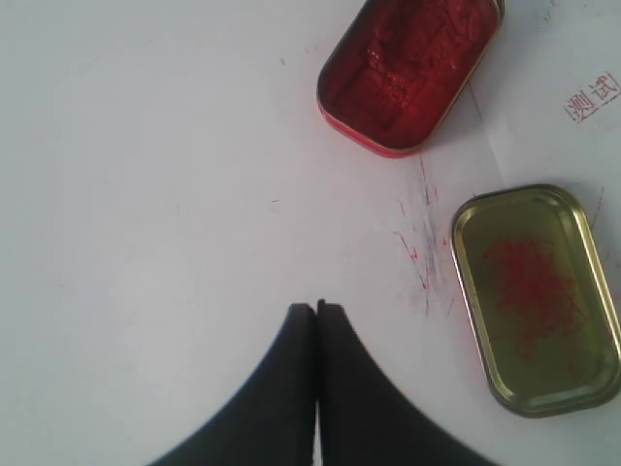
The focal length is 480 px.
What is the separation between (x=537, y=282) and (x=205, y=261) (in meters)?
0.210

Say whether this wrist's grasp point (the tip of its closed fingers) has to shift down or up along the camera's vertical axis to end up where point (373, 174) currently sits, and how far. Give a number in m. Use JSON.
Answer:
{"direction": "up", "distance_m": 0.057}

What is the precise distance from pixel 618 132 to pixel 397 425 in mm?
320

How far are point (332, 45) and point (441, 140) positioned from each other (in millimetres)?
100

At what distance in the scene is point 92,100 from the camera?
1.114 ft

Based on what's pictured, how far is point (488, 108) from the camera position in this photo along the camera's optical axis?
32.0 cm

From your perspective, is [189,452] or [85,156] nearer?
[189,452]

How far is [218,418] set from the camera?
0.070 meters

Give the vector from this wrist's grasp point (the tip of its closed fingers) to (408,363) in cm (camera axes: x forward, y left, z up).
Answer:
(17.7, -6.0, -6.2)

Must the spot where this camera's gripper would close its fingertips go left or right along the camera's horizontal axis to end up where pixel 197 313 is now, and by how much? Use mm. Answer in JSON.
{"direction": "left", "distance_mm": 73}

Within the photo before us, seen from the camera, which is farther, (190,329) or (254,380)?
(190,329)

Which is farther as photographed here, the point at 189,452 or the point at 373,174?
the point at 373,174

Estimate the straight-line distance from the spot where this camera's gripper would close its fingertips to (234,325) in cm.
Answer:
19.6

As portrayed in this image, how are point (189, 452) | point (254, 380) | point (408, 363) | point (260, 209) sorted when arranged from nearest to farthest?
1. point (189, 452)
2. point (254, 380)
3. point (408, 363)
4. point (260, 209)

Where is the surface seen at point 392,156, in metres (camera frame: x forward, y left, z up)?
(0.312, -0.055, 0.036)

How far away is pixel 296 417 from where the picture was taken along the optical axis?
0.070 meters

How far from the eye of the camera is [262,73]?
33.4cm

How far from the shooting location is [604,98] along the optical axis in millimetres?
318

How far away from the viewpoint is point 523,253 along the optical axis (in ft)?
0.990

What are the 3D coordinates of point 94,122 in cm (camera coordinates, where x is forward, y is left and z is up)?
(33.6, 14.9, 6.2)

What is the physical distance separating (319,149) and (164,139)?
108 millimetres

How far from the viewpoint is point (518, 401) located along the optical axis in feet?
0.941

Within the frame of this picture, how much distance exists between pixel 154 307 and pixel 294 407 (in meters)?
0.257

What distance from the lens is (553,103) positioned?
31.9cm

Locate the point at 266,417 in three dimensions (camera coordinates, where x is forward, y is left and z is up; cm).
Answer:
(7.0, 0.6, -3.0)

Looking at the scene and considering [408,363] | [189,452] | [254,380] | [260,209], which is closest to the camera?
[189,452]

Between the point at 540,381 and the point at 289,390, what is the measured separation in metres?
0.264
